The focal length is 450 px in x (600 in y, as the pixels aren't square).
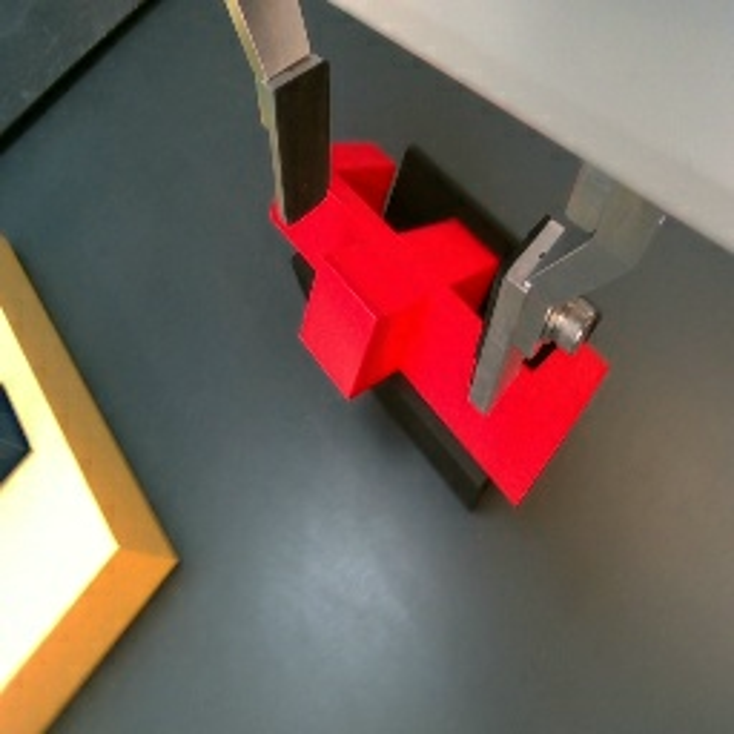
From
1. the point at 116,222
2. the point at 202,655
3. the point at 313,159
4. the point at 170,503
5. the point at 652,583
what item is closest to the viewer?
the point at 313,159

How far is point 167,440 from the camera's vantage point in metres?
0.259

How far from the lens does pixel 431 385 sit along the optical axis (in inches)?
7.38

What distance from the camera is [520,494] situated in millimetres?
170

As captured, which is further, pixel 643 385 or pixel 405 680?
pixel 643 385

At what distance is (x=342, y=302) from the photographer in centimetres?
16.4

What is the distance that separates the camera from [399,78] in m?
0.312

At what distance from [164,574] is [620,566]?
22.2cm

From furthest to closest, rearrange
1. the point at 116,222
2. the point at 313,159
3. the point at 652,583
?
the point at 116,222, the point at 652,583, the point at 313,159

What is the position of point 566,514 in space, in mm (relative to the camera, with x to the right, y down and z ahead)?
(100, 52, 216)

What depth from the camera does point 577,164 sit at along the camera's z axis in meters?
0.271

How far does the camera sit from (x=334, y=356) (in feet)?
0.567

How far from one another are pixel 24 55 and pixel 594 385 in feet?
1.417

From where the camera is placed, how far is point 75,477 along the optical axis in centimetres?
20.0

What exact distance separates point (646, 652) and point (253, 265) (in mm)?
256

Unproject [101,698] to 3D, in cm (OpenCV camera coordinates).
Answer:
(-12.9, 12.4, 22.3)

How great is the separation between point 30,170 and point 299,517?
30.2 centimetres

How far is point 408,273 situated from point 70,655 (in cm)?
19.9

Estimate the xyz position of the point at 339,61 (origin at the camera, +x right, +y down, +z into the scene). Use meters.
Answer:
(-0.014, -0.169, 0.325)

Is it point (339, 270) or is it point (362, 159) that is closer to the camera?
point (339, 270)

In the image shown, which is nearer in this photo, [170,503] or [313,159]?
[313,159]

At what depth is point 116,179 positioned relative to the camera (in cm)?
32.6

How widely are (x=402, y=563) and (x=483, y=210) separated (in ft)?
0.455
